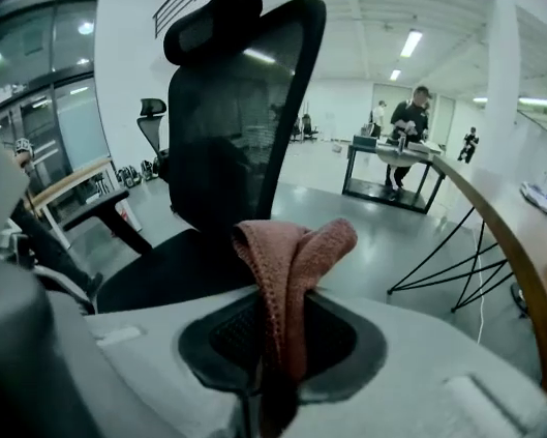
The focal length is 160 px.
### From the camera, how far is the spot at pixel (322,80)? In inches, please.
Roughly 174.9 in.

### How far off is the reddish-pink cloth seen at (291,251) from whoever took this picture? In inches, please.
The camera is 3.8 in from the reddish-pink cloth seen at (291,251).

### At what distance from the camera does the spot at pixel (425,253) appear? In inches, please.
It's about 33.7 in away.

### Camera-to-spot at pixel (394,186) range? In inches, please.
I'd say 58.3 in.

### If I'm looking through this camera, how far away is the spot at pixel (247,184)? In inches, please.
That's 10.5 in.

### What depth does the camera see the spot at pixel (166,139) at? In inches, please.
Maybe 47.2 in.

